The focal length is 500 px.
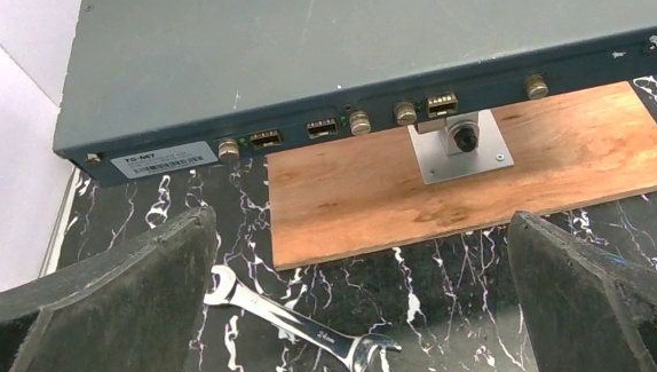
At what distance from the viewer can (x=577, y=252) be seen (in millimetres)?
102

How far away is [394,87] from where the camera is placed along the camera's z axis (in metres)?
0.232

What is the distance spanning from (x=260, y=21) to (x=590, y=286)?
0.716 feet

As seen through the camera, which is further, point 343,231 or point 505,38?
point 343,231

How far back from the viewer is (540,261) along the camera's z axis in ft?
0.393

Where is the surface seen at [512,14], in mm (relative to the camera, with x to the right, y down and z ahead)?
(91, -85, 236)

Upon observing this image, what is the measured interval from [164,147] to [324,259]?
287mm

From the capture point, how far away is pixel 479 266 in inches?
19.00

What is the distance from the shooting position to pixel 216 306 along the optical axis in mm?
514

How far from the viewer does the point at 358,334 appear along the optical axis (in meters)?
0.470

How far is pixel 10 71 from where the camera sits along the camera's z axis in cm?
63.7

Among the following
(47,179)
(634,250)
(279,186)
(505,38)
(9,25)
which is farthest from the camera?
(47,179)

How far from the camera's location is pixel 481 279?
0.474m

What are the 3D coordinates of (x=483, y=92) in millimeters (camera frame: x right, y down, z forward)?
(79, -48, 245)

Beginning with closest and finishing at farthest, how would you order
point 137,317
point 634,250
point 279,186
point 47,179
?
point 137,317, point 634,250, point 279,186, point 47,179

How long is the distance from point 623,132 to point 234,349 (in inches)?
18.45

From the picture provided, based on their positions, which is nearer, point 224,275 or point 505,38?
point 505,38

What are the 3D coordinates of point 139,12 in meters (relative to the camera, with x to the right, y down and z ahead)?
(-0.106, -0.098, 0.282)

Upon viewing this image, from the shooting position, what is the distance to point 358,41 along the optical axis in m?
0.243

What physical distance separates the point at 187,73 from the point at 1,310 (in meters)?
0.191

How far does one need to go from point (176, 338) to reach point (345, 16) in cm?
18.5

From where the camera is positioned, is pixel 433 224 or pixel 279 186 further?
pixel 279 186

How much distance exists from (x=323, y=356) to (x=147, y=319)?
38.2 cm
